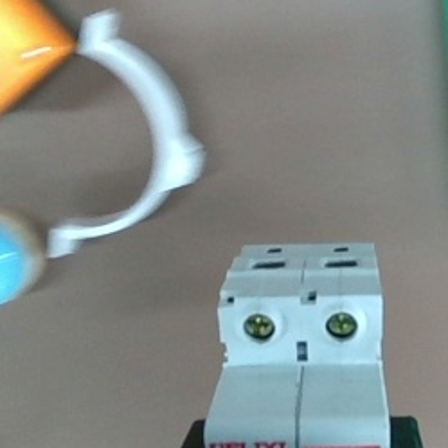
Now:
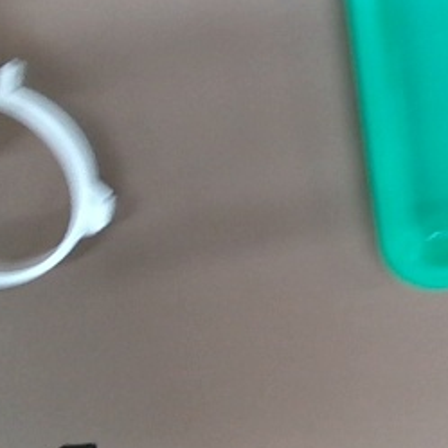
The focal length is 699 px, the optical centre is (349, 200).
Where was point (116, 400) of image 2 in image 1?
[191, 361]
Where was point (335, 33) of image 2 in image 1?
out of view
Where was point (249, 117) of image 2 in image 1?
[337, 72]
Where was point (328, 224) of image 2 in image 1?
[413, 184]
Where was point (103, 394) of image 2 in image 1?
[179, 355]
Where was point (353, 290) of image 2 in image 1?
[436, 255]
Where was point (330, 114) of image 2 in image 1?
[419, 70]
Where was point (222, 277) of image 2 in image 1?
[302, 238]
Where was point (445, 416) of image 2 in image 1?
out of view
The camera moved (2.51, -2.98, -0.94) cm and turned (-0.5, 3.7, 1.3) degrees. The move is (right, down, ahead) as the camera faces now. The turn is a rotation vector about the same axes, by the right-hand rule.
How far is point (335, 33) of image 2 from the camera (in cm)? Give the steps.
In image 1: out of view, so can't triangulate
Depth ≈ 41.2 cm
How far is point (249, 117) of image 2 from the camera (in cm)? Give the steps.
In image 1: (337, 72)
Lens distortion: small
Corrected for the turn = (337, 72) rotated by (0.5, -3.7, -1.3) degrees = (289, 66)
Shift in y = 66 - 117 = -51 px
Pixels from centre = 66 - 200 = -134 px
Depth = (focal length * move down - pixels from centre * move ahead) / shift = (699 * (-2.98) - (-134) * (-0.94)) / (-51) = (-2083.02 - 125.96) / (-51) = -2208.98 / (-51) = 43.3 cm
